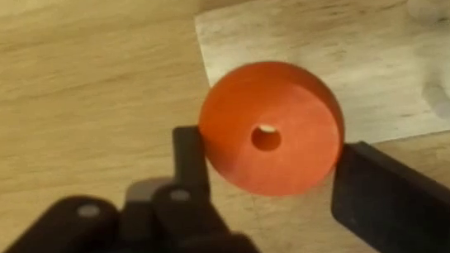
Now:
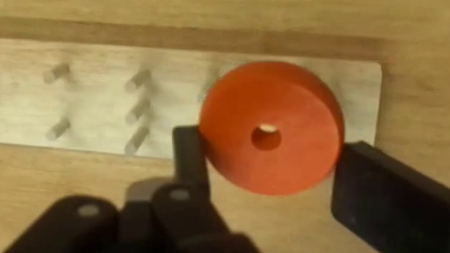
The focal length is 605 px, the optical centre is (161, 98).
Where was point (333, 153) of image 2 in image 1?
on the gripper
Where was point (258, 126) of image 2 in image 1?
moved
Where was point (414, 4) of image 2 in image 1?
out of view
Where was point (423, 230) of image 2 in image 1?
on the gripper
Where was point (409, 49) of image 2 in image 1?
out of view
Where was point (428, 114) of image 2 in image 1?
out of view
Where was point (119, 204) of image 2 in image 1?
on the gripper
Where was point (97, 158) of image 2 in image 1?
out of view
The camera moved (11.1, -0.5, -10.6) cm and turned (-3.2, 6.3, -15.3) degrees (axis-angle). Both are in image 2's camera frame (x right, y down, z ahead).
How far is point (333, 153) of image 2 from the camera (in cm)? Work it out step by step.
In image 1: it moves with the camera, so can't triangulate
Depth ~ 15.4 cm
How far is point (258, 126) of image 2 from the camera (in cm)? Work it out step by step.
In image 1: it moved, so can't triangulate
Depth ~ 15.3 cm
